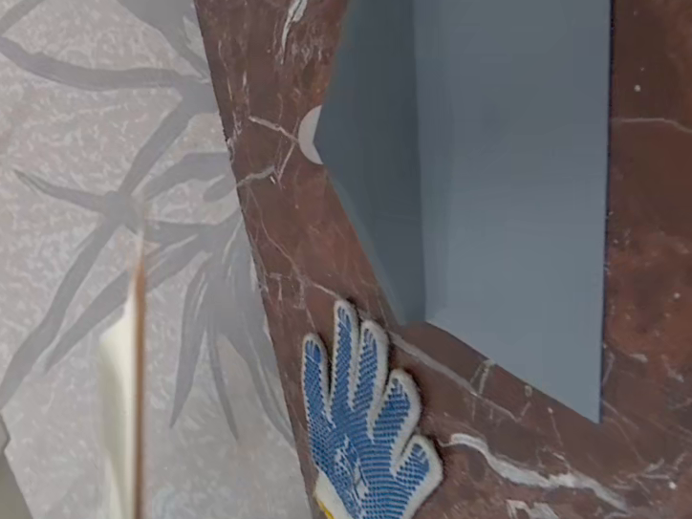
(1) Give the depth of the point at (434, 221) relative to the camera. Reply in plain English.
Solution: That's 390 mm.
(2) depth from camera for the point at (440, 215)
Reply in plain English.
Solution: 385 mm.
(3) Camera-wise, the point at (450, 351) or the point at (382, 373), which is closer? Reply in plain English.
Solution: the point at (450, 351)
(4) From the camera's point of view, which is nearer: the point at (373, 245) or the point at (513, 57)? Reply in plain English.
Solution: It's the point at (513, 57).
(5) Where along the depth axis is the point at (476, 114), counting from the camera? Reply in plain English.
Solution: 343 mm or so.
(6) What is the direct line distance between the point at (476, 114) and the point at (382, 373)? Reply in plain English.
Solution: Roughly 191 mm.
